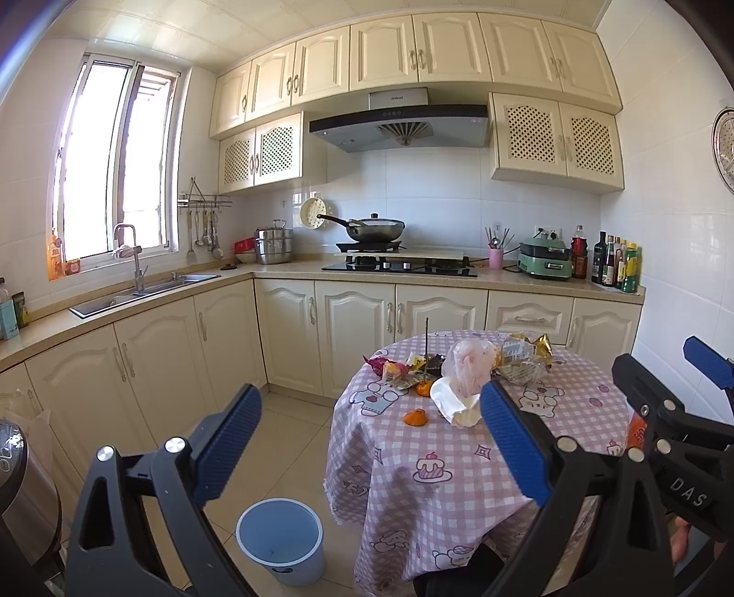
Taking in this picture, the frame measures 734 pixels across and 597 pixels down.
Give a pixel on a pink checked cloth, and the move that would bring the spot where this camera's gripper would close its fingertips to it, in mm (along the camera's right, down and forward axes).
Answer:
(458,464), offset (118, 174, 188)

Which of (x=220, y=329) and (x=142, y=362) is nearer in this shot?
(x=142, y=362)

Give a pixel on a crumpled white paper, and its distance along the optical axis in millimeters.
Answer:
(453, 404), 387 millimeters

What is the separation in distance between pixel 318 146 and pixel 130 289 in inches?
58.43

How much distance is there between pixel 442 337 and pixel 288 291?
3.180 feet

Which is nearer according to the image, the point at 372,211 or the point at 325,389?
the point at 325,389

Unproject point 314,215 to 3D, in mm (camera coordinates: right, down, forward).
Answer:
(-393, -646, 1904)

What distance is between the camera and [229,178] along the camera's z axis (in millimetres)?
1742

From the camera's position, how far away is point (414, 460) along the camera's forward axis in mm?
334

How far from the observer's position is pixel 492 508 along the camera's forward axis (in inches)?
9.63

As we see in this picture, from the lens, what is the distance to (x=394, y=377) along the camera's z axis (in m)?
0.522

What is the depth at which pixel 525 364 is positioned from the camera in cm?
49.6

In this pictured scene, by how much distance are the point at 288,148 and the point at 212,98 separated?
0.926 meters

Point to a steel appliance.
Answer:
(23, 496)

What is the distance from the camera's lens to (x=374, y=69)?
1.134 m

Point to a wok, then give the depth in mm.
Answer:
(375, 230), 1466 mm

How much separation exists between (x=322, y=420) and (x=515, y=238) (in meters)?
1.565

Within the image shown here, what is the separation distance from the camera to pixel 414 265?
145.0 cm

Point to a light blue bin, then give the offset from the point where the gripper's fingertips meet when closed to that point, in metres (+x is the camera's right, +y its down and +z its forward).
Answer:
(280, 540), offset (-0.303, 0.761, 0.550)

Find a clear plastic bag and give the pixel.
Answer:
[472, 368]

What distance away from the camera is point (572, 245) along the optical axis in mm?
1268

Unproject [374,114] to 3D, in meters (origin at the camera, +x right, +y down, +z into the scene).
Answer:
(0.025, -0.943, 1.159)

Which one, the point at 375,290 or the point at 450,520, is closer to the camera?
the point at 450,520
